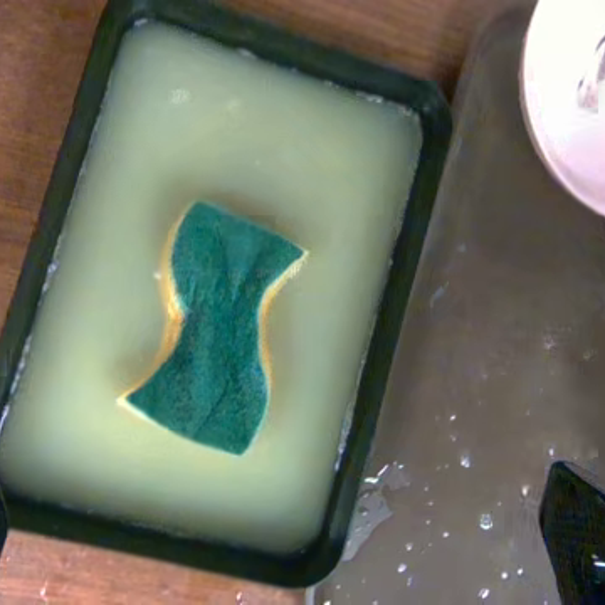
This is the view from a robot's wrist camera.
[request] What's the distance to the brown tray seen at (x=511, y=454) from the camera position? Tell me briefly.
[reply] 334 millimeters from the camera.
[request] Would the tool's pointing direction hit within 50 millimeters of the sponge seen at (x=217, y=328)? (yes/no)
[reply] No
[request] Tell me whether the jaws would still fall short of the small tray seen at (x=385, y=355) once pushed 500 millimeters along their axis. (yes/no)
[reply] No
[request] Does the brown tray seen at (x=511, y=454) appear on the left or right relative to the tool tip? Tell me briefly.
[reply] Easy: right.
